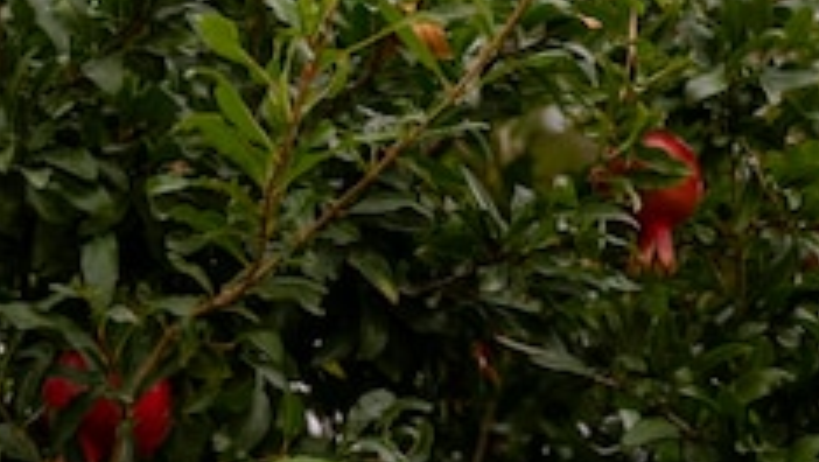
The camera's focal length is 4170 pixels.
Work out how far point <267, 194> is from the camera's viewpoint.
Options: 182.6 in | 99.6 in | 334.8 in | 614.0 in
99.6 in
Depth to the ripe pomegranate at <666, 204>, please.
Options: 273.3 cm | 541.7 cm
273.3 cm
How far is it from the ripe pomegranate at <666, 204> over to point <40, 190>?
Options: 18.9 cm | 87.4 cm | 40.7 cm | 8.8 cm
40.7 cm
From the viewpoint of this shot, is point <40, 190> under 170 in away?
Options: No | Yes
Yes
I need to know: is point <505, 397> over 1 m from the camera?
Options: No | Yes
Yes
